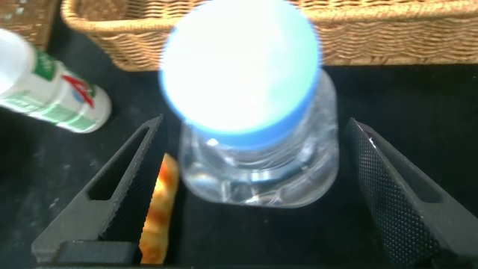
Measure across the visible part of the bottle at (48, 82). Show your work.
Physical size ≈ 4.7 cm
Edges: (27, 114), (61, 63)
Size in the image = √((61 − 27)² + (114 − 63)²) = 61 px
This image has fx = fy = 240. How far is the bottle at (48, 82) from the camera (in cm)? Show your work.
Depth = focal length × physical size / size in the image = 240 × 4.7 / 61 = 18.5 cm
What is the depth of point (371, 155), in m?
0.101
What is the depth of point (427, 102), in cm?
20.1
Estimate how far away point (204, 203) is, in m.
0.209
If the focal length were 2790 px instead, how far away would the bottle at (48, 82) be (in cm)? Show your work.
Depth = focal length × physical size / size in the image = 2790 × 4.7 / 61 = 215.0 cm
